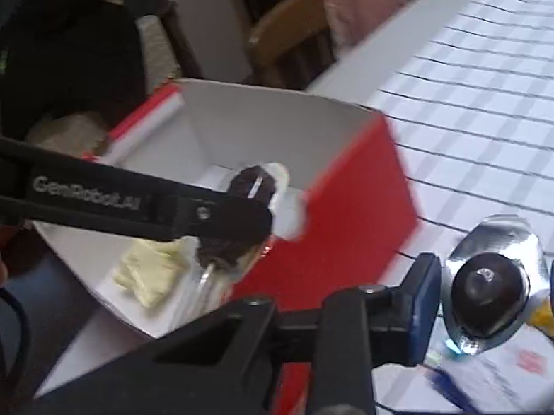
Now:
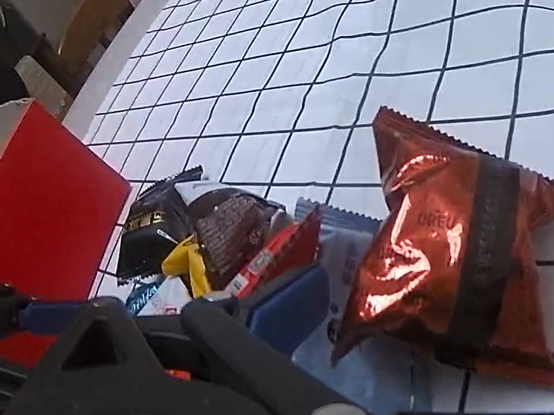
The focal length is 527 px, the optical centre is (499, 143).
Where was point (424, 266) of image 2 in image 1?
out of view
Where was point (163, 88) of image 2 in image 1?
[447, 141]
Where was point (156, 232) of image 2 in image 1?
hidden
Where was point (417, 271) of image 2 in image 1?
out of view
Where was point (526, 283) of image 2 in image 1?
out of view
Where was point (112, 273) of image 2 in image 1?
hidden
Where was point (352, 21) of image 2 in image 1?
out of view
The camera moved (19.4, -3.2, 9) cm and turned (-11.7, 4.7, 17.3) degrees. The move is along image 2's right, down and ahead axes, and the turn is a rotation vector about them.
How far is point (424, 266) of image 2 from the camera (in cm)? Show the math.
In image 1: out of view, so can't triangulate
Depth by eye ≈ 15.3 cm
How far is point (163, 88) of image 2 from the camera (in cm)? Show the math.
In image 1: (447, 141)
Lens distortion: too large to triangulate
Depth by eye ≈ 39.5 cm
